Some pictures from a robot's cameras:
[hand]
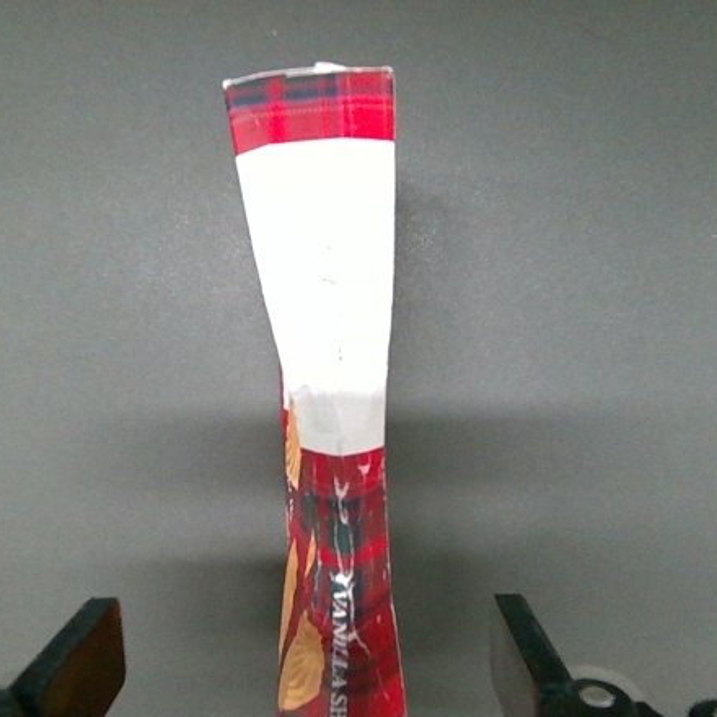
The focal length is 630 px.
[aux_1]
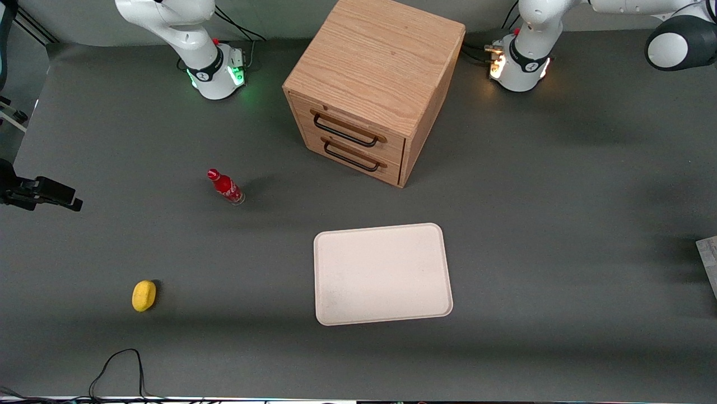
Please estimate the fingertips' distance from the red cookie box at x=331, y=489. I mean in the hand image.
35 millimetres.
